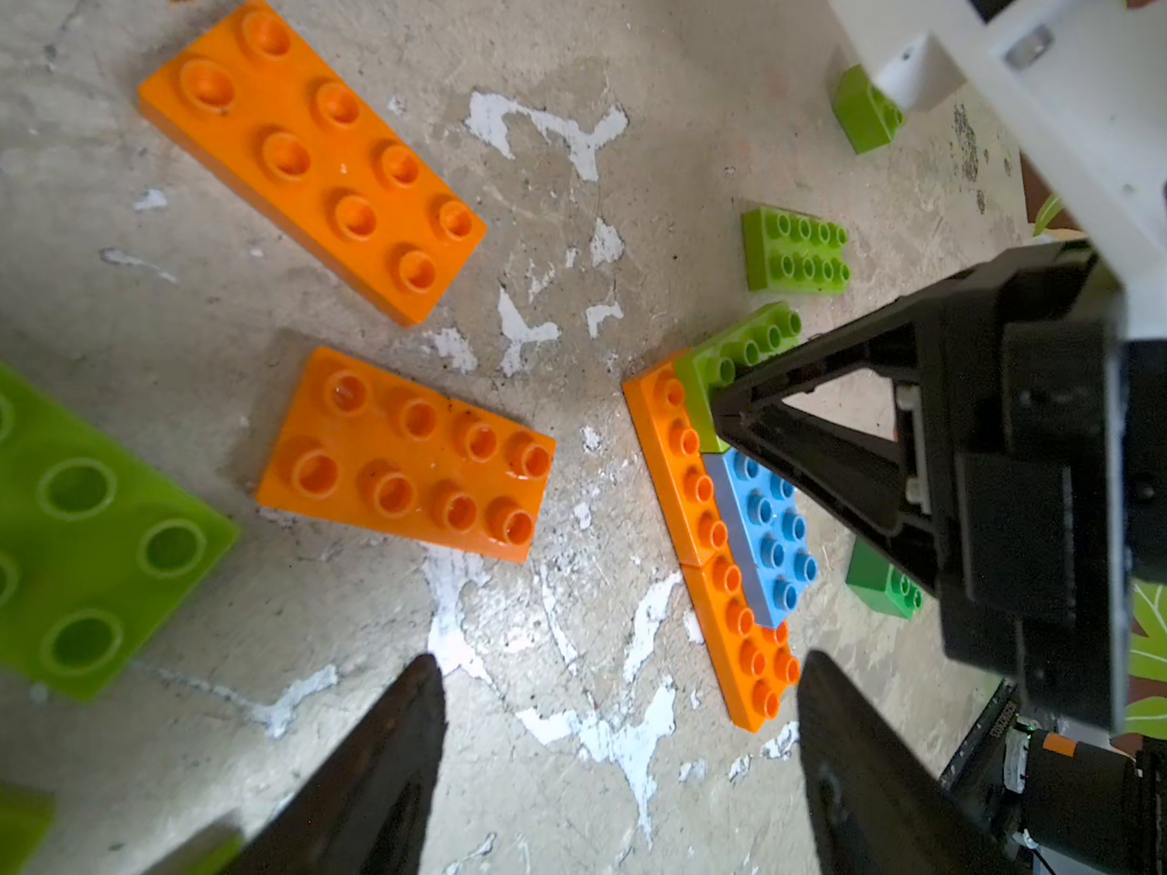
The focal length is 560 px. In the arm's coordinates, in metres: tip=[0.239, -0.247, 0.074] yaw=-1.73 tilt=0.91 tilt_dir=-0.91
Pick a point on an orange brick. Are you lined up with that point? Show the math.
Orange brick: at (394, 459)
Where the gripper would land if it went straight down: (463, 612)
Offset right in the picture ≈ -0.023 m
Offset up in the picture ≈ 0.037 m
Picture right, in the arm's axes = (cos(yaw), sin(yaw)) = (cos(-1.73), sin(-1.73)) = (-0.159, -0.987)
Picture up, in the arm's axes = (-sin(yaw), cos(yaw)) = (0.987, -0.159)
Move = offset right × picture right + offset up × picture up = -0.023 × (-0.159, -0.987) + 0.037 × (0.987, -0.159) = (0.040, 0.017) m
New position = tip + move = (0.239, -0.247) + (0.040, 0.017) = (0.279, -0.230) m
Distance to move = √(0.040² + 0.017²) = 0.043 m
Lined up (within 0.02 m)? 0.043 ≥ 0.02, so no
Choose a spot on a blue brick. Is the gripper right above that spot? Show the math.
Blue brick: at (774, 559)
Where the gripper would land if it went straight down: (463, 612)
Offset right in the picture ≈ 0.105 m
Offset up in the picture ≈ 0.004 m
Picture right, in the arm's axes = (cos(yaw), sin(yaw)) = (cos(-1.73), sin(-1.73)) = (-0.159, -0.987)
Picture up, in the arm's axes = (-sin(yaw), cos(yaw)) = (0.987, -0.159)
Move = offset right × picture right + offset up × picture up = 0.105 × (-0.159, -0.987) + 0.004 × (0.987, -0.159) = (-0.013, -0.104) m
New position = tip + move = (0.239, -0.247) + (-0.013, -0.104) = (0.226, -0.351) m
Distance to move = √((-0.013)² + (-0.104)²) = 0.105 m
Lined up (within 0.02 m)? 0.105 ≥ 0.02, so no
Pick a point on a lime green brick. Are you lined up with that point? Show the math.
Lime green brick: at (19, 539)
Where the gripper would land if it went straight down: (463, 612)
Offset right in the picture ≈ -0.080 m
Offset up in the picture ≈ 0.026 m
Picture right, in the arm's axes = (cos(yaw), sin(yaw)) = (cos(-1.73), sin(-1.73)) = (-0.159, -0.987)
Picture up, in the arm's axes = (-sin(yaw), cos(yaw)) = (0.987, -0.159)
Move = offset right × picture right + offset up × picture up = -0.080 × (-0.159, -0.987) + 0.026 × (0.987, -0.159) = (0.038, 0.075) m
New position = tip + move = (0.239, -0.247) + (0.038, 0.075) = (0.277, -0.172) m
Distance to move = √(0.038² + 0.075²) = 0.084 m
Lined up (within 0.02 m)? 0.084 ≥ 0.02, so no
